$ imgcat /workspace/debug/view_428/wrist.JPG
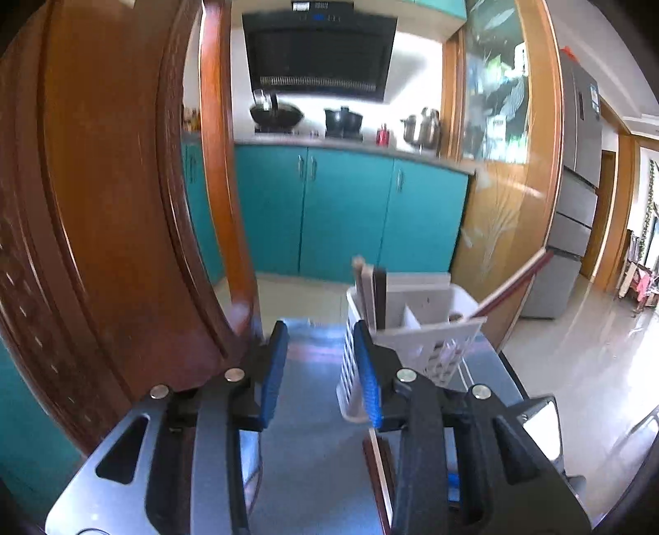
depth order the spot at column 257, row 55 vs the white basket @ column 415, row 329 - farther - the spot at column 257, row 55
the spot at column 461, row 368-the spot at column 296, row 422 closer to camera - the spot at column 296, row 422
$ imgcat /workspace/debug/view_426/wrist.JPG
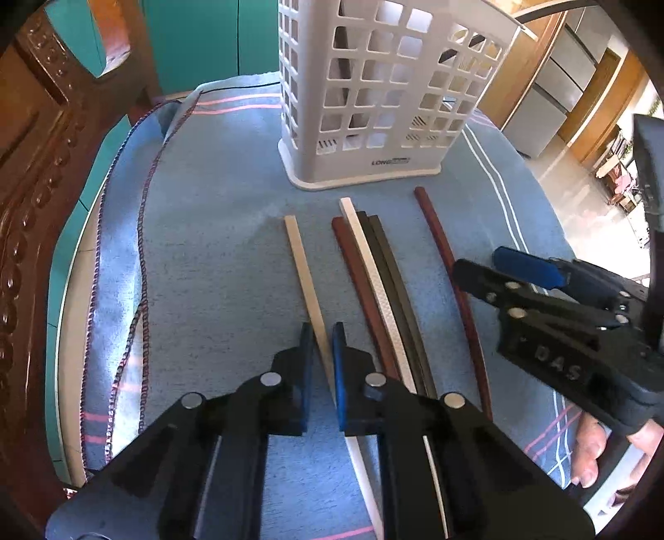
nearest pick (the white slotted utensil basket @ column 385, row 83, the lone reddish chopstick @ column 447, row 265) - the white slotted utensil basket
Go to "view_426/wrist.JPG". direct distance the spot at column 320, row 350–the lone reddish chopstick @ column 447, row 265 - 3.9 in
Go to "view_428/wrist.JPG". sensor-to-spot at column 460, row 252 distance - 48.3 in
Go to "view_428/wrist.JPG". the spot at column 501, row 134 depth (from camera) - 32.6 in
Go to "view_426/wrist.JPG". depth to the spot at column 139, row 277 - 4.5 in
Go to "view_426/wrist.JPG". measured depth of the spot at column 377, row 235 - 6.2 in
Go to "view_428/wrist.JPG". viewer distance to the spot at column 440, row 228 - 48.2 in
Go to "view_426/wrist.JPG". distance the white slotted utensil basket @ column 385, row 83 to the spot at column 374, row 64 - 0.6 in
